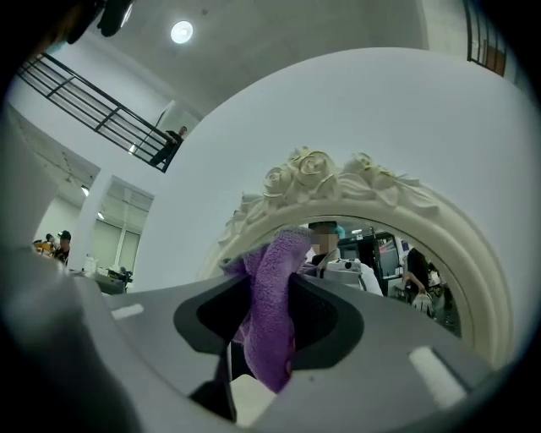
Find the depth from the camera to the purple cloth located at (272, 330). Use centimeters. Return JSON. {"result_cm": 7.8}
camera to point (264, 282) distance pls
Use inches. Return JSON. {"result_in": 3.5}
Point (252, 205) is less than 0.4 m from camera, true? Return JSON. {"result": true}
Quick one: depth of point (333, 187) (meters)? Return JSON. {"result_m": 0.139}
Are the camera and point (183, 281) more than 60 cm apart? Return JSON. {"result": false}
